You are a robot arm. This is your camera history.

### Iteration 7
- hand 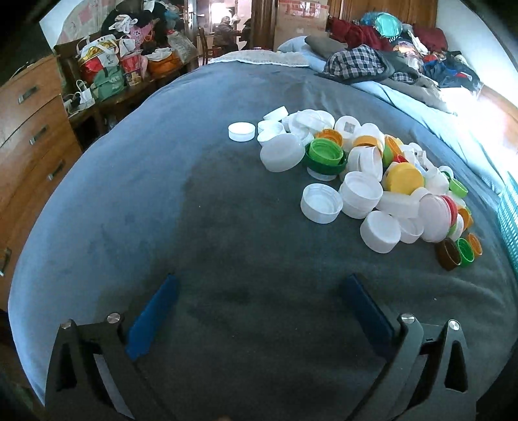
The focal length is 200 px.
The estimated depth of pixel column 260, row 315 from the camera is 0.09 m.
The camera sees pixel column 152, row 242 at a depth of 0.12 m.
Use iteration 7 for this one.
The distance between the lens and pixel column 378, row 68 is 0.46 m.
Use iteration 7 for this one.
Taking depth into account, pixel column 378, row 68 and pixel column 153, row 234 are 0.83 m apart.

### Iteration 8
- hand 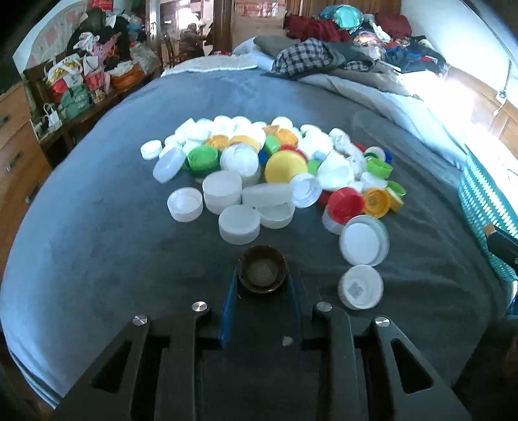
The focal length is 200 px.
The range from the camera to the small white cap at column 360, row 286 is 0.12 m.

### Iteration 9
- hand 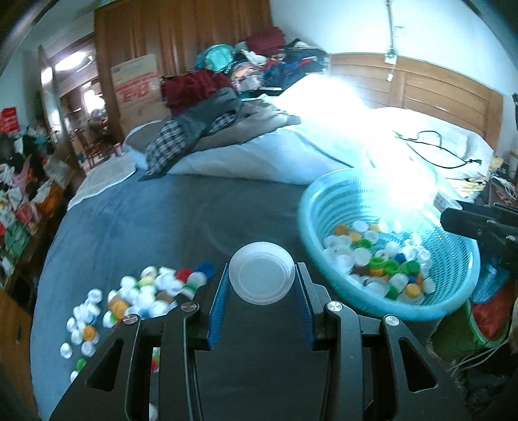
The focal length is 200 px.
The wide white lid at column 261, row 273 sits 0.11 m from the camera.
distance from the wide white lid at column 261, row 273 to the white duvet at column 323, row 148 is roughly 0.58 m
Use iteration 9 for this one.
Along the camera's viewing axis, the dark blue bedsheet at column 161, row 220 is 0.48 m out.
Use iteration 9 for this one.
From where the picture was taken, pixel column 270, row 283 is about 0.11 m away.
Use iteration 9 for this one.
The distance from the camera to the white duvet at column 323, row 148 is 0.59 m.
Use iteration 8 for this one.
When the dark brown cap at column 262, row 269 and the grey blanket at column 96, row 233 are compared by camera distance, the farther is the grey blanket.
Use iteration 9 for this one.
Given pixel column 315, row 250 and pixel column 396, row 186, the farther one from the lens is pixel column 396, row 186.
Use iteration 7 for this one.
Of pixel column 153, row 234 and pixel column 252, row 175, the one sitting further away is pixel column 252, row 175.
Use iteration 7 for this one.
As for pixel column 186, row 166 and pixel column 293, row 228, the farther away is pixel column 186, row 166.
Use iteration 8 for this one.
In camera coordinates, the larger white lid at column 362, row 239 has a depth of 0.14 m.
